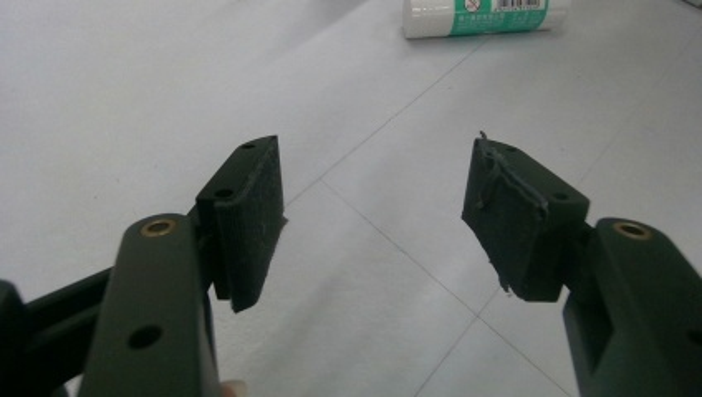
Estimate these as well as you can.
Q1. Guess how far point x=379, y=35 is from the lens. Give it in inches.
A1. It's about 9.0 inches away.

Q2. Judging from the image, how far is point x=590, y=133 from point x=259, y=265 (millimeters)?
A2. I'd say 187 millimeters.

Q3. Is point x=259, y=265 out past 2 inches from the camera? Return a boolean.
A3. true

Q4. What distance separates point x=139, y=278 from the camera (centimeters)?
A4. Estimated at 6.2 centimeters.

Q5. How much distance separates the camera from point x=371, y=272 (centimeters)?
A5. Depth: 15.3 centimeters.

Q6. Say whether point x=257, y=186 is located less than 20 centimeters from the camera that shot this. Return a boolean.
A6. true

